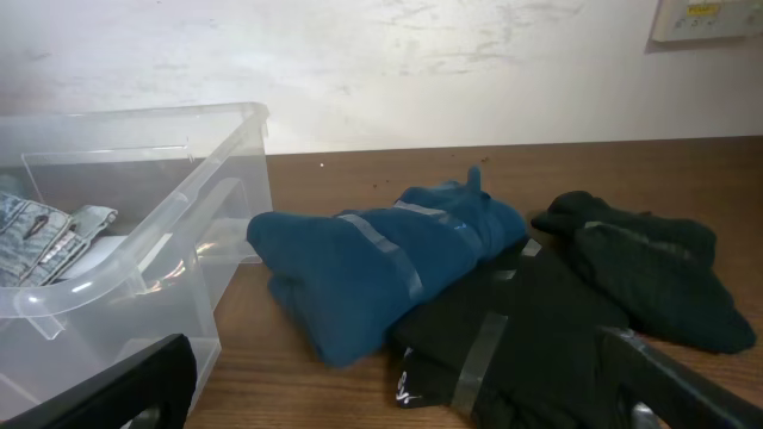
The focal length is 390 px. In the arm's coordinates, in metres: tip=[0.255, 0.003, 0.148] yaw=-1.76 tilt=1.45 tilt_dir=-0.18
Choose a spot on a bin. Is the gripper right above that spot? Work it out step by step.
Bin: pixel (227, 179)
Spot straight below the gripper: below the picture
Gap right in the picture ≈ -0.133 m
Gap up in the picture ≈ 0.226 m
Picture right, in the arm's axes = (cos(yaw), sin(yaw)) = (cos(-1.76), sin(-1.76)) = (-0.188, -0.982)
Picture up, in the arm's axes = (-sin(yaw), cos(yaw)) = (0.982, -0.188)
Move = gap right × picture right + gap up × picture up = -0.133 × (-0.188, -0.982) + 0.226 × (0.982, -0.188) = (0.247, 0.088) m
New position = tip + move = (0.255, 0.003) + (0.247, 0.088) = (0.502, 0.091) m
Distance to move = √(0.247² + 0.088²) = 0.262 m
Lined up (within 0.02 m)? 0.262 ≥ 0.02, so no
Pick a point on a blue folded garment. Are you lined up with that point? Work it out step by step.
Blue folded garment: pixel (371, 268)
Spot straight below the gripper: below the picture
Gap right in the picture ≈ -0.012 m
Gap up in the picture ≈ 0.140 m
Picture right, in the arm's axes = (cos(yaw), sin(yaw)) = (cos(-1.76), sin(-1.76)) = (-0.188, -0.982)
Picture up, in the arm's axes = (-sin(yaw), cos(yaw)) = (0.982, -0.188)
Move = gap right × picture right + gap up × picture up = -0.012 × (-0.188, -0.982) + 0.140 × (0.982, -0.188) = (0.140, -0.015) m
New position = tip + move = (0.255, 0.003) + (0.140, -0.015) = (0.395, -0.012) m
Distance to move = √(0.140² + (-0.015)²) = 0.141 m
Lined up (within 0.02 m)? 0.141 ≥ 0.02, so no
